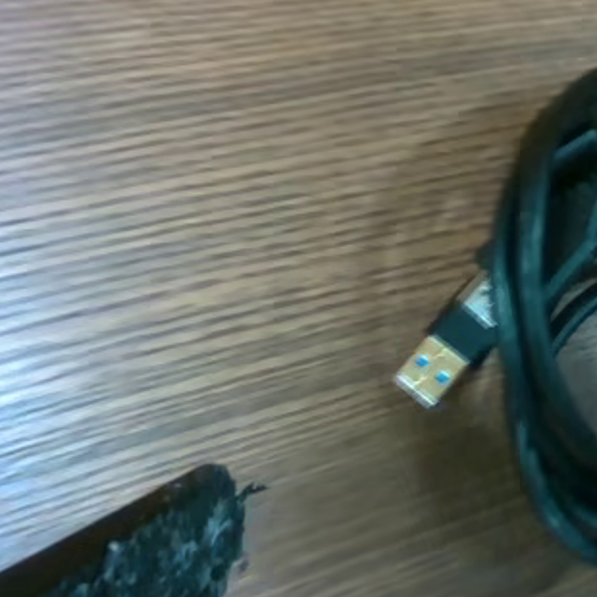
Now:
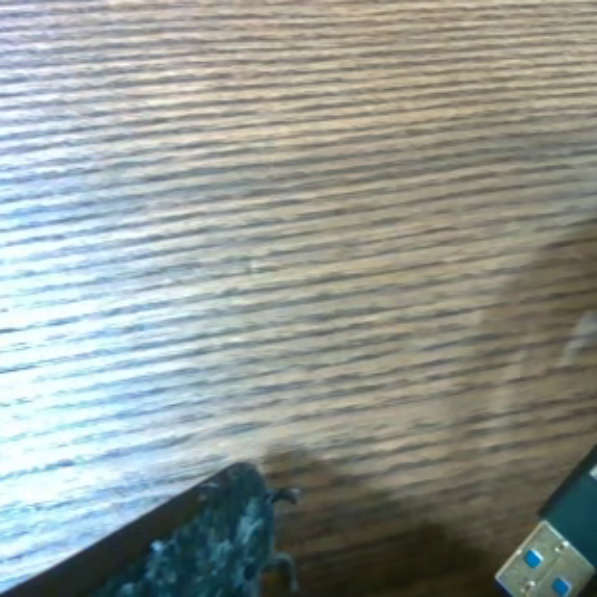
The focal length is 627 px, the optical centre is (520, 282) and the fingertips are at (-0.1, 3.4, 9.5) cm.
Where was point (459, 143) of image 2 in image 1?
[347, 70]
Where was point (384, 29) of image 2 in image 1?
out of view
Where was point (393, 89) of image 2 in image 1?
[294, 30]
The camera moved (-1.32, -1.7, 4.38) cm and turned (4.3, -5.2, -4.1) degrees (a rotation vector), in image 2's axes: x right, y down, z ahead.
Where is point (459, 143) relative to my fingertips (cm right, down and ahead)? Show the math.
In image 1: (347, 70)
Lens distortion: small
Without the rotation = (347, 70) rotated by (-4.3, 5.2, 4.1) degrees = (423, 115)
Disparity in x = 423 − 459 = -36 px
Pixels from centre = 423 − 520 = -97 px
Depth = (focal length × move right − pixels from centre × move ahead) / disparity = (627 × (-1.32) − (-97) × 4.38) / (-36) = (-827.64 − (-424.86)) / (-36) = -402.78 / (-36) = 11.2 cm
Right of the camera = (x − centre x) × depth / focal length = (459 − 520) × 11.2 / 627 = -1.1 cm
Down from the camera = (y − centre y) × depth / focal length = (143 − 282) × 11.2 / 627 = -2.5 cm
Offset = (right, down, depth) − fingertips = (-1.1, -2.5, 11.2) − (-0.1, 3.4, 9.5) = (-1.0, -5.9, 1.7) cm
Between the fingers? no
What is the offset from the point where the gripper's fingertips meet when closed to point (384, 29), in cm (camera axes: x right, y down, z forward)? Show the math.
In image 1: out of view, so can't triangulate
Depth ≈ 11.3 cm
Right of the camera = (x − centre x) × depth / focal length = (384 − 520) × 11.3 / 627 = -2.5 cm
Down from the camera = (y − centre y) × depth / focal length = (29 − 282) × 11.3 / 627 = -4.6 cm
Offset = (right, down, depth) − fingertips = (-2.5, -4.6, 11.3) − (-0.1, 3.4, 9.5) = (-2.4, -8.0, 1.8) cm
Between the fingers? no
